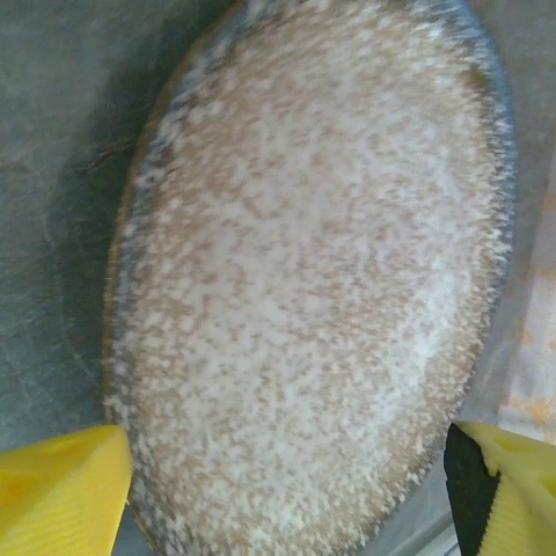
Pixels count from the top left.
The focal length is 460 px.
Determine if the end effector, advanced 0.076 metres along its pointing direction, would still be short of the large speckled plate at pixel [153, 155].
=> no
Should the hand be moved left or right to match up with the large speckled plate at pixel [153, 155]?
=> left
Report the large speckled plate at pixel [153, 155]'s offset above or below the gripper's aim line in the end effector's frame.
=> up 0.050 metres
